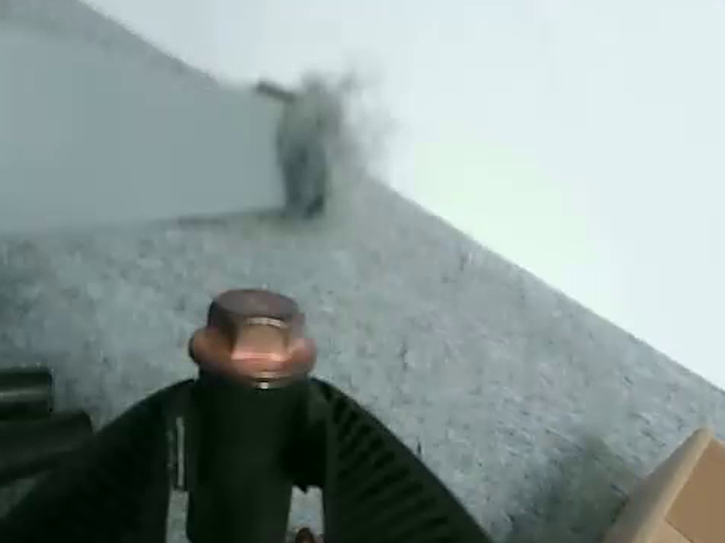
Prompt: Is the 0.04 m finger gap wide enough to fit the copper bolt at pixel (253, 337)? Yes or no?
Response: yes

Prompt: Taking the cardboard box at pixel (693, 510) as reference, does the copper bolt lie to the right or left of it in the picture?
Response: left

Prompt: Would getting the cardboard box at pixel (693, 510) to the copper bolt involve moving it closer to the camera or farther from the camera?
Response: closer

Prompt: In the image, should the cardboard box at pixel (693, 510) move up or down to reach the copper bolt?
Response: up

